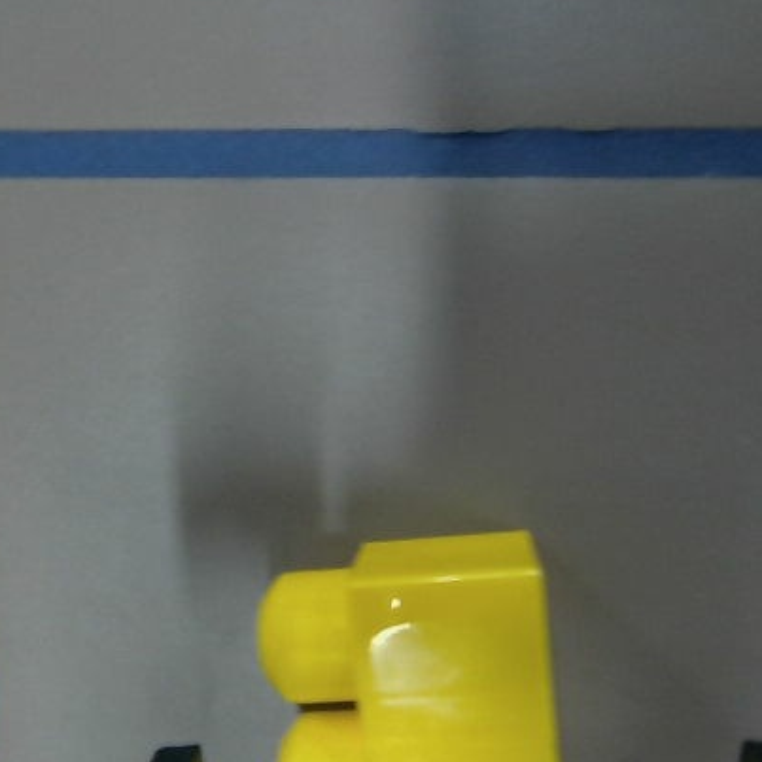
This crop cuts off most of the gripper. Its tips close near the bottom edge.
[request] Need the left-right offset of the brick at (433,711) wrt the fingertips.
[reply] 0.3 in left
